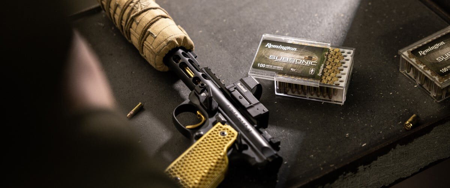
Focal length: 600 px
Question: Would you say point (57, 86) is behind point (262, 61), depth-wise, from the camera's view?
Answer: No.

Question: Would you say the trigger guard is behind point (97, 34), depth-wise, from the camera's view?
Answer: No.

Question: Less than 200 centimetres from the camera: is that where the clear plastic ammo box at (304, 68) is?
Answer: Yes.

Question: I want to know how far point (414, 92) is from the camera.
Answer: 70.6 centimetres.

